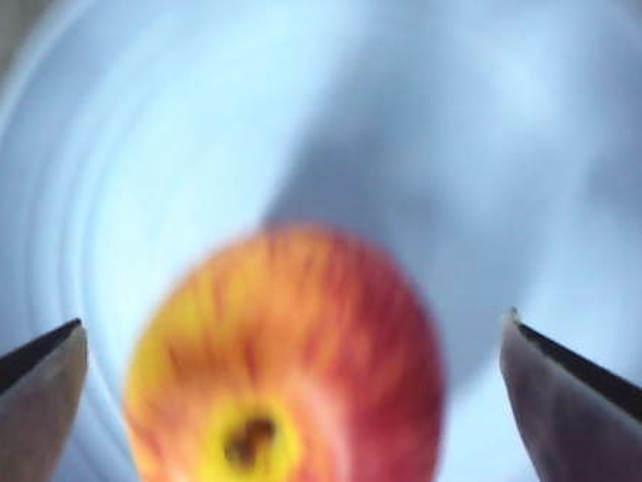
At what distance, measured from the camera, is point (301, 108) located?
0.603 feet

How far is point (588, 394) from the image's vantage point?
10.5 centimetres

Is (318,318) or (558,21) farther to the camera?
(558,21)

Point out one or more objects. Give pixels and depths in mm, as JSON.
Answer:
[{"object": "apple", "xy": [290, 388], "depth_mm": 130}, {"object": "plate", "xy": [407, 81], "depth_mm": 177}]

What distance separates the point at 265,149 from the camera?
18.8 centimetres

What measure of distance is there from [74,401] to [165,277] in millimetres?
79

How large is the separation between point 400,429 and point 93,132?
12.5cm

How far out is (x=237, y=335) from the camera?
0.13 metres

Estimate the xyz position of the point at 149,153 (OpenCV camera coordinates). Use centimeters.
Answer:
(-5.1, -2.6, 19.4)

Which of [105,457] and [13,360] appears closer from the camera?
[13,360]

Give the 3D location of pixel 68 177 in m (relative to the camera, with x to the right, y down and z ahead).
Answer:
(-0.077, -0.020, 0.200)

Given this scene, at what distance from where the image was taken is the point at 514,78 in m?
0.17

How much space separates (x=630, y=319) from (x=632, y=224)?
25mm

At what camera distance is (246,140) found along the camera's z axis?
18.8 cm

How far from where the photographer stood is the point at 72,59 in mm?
193

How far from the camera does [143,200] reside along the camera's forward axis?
19.6 centimetres

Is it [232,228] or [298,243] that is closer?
[298,243]

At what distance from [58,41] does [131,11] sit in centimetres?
2.5
